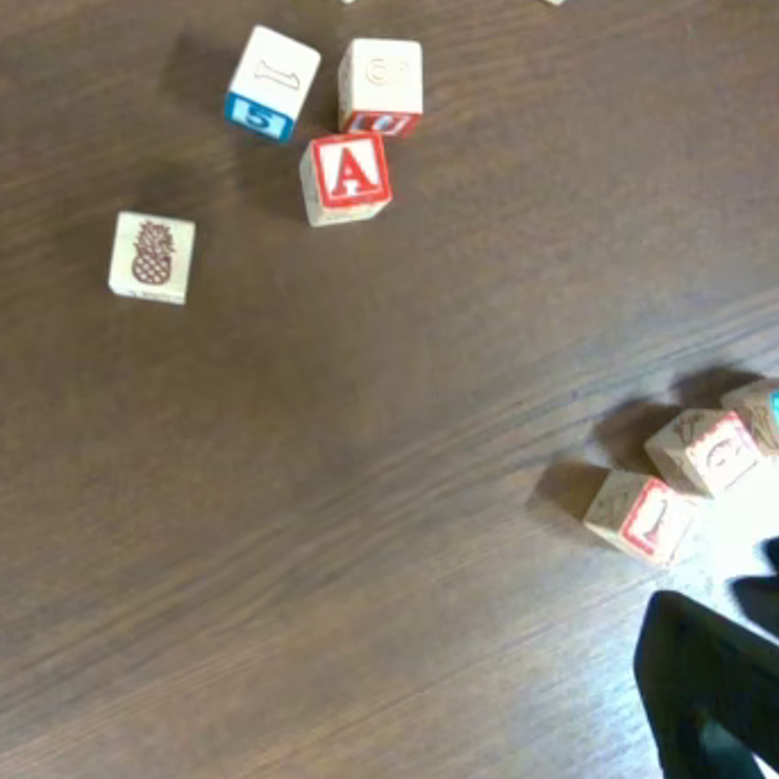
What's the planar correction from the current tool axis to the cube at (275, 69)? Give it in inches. left by 0.1in, then up by 2.1in
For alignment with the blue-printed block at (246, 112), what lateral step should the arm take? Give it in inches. left by 0.6in
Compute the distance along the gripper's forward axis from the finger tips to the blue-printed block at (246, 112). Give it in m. roughly 0.259m
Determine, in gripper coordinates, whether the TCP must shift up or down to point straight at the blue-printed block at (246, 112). up
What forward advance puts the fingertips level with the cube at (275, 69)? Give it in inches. roughly 10.0in
